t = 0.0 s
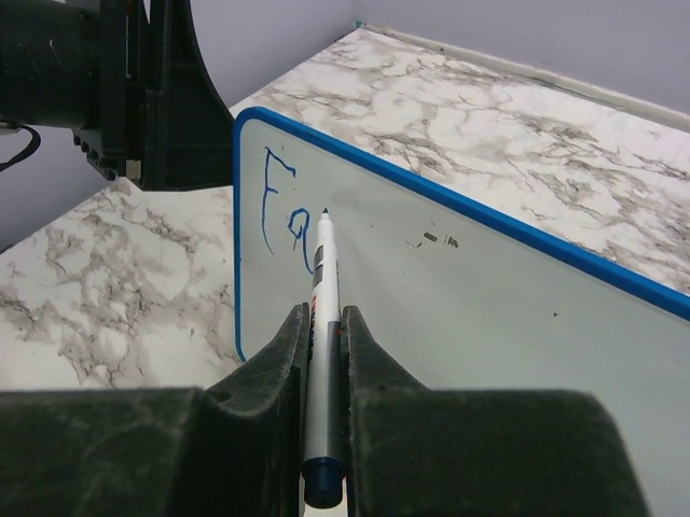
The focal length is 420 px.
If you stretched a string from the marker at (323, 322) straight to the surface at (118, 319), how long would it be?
34.9 centimeters
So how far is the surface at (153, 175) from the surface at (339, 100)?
43.0 centimeters
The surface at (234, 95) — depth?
65.1 centimeters
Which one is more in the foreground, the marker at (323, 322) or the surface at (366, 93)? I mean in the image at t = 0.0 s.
the marker at (323, 322)
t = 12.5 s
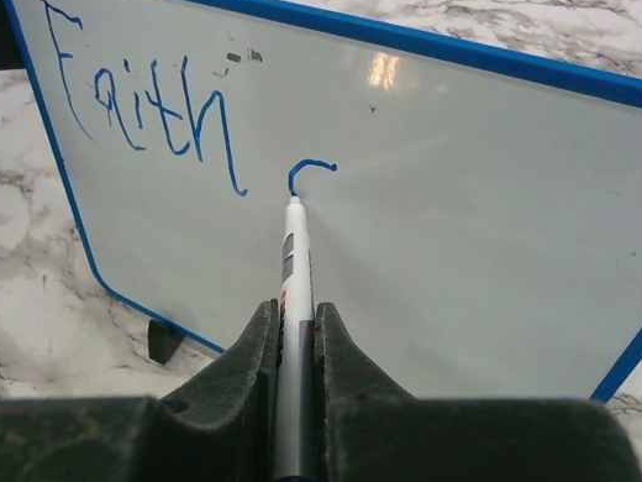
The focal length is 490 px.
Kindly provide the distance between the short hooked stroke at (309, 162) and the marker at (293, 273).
5.8 centimeters
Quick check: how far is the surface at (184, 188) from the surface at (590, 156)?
17.3 centimeters
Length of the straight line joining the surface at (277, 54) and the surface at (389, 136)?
5.0 centimeters
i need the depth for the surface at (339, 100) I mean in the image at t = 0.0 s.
59.1 centimeters
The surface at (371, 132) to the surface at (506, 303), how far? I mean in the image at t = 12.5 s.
8.4 centimeters
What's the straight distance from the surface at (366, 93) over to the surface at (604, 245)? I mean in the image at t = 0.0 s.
36.6 centimeters
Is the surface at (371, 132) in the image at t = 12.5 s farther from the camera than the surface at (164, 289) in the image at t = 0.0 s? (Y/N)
N
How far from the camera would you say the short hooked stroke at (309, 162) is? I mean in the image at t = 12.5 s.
19.3 centimeters
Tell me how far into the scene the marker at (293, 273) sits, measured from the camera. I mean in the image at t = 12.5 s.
15.2 centimeters
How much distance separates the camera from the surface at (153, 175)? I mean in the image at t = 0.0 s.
21.1 centimeters
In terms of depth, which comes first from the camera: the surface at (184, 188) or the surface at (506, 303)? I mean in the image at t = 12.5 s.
the surface at (506, 303)
